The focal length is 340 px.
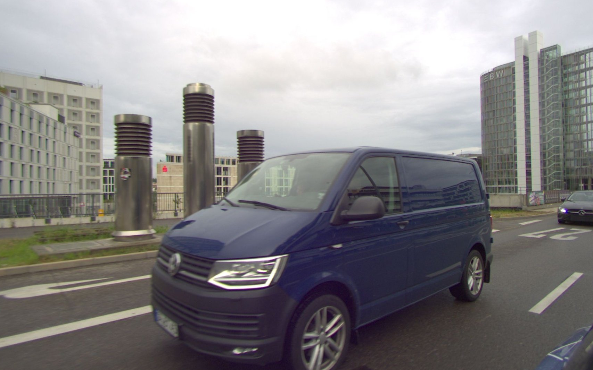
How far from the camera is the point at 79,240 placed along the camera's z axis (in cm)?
841

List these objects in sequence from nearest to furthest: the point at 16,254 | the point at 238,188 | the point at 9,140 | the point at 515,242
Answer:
the point at 238,188
the point at 16,254
the point at 515,242
the point at 9,140

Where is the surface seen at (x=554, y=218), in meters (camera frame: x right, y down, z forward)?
(12.04, 1.51, 16.60)

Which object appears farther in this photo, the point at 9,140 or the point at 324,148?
the point at 9,140

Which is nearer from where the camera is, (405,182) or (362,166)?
(362,166)

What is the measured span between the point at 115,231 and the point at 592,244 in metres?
12.1

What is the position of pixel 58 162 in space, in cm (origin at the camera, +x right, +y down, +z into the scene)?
(-5267, -487, 7421)

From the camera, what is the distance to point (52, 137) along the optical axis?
72296 mm

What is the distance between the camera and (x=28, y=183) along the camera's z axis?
2408 inches

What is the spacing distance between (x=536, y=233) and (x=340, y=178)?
450 inches

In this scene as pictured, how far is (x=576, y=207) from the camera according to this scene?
48.1 feet

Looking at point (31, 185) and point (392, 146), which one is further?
point (31, 185)

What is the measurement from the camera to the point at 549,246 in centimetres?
900

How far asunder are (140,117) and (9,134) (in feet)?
215

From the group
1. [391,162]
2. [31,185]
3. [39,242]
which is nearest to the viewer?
[391,162]

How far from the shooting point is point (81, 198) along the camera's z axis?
15.5 m

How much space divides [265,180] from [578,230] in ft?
41.9

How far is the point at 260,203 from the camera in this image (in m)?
3.22

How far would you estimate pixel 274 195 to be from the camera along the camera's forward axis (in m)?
3.74

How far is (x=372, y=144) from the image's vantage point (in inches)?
147

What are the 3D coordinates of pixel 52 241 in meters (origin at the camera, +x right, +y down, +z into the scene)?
(-6.36, 1.41, 8.73)

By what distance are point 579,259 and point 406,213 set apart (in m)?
6.19

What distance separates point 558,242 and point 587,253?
1.85 metres
